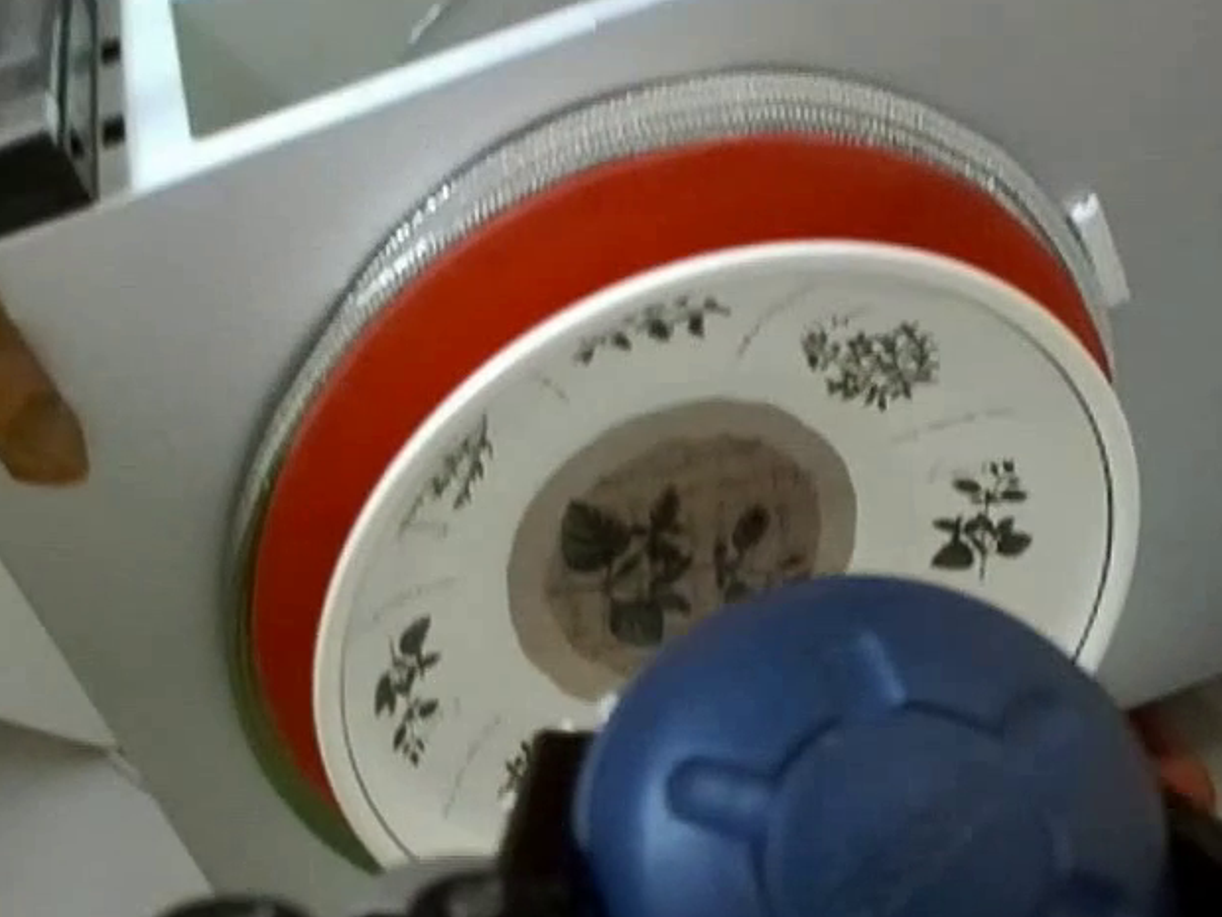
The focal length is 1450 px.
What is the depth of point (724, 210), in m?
0.50
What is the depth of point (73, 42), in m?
0.58
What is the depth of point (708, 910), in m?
0.12
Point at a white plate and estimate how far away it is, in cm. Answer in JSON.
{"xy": [811, 407], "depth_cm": 56.3}
